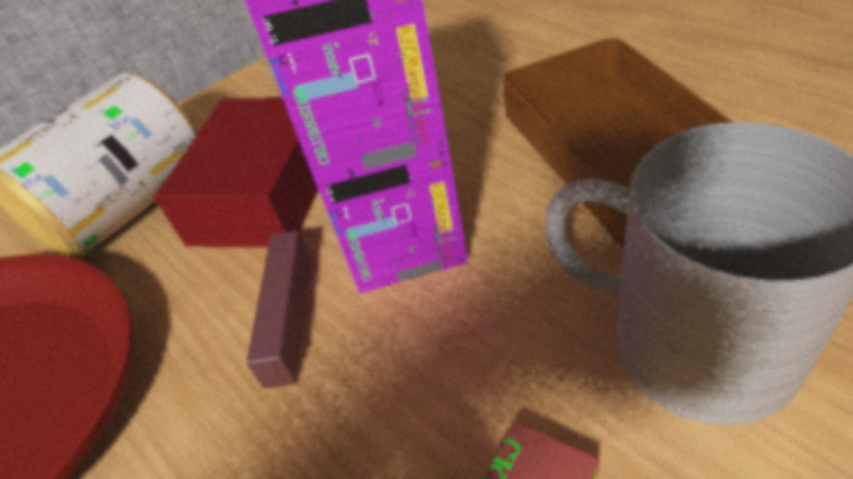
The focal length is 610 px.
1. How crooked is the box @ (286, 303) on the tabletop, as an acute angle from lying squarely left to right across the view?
roughly 88°
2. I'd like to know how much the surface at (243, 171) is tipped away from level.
roughly 0°
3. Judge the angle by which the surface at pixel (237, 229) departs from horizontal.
roughly 90°
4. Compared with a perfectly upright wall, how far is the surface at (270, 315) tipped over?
roughly 90°
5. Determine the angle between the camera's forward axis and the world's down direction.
roughly 47°
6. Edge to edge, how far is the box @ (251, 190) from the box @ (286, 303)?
roughly 1.1 centimetres
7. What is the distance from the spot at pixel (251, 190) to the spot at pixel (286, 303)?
roughly 8.1 centimetres
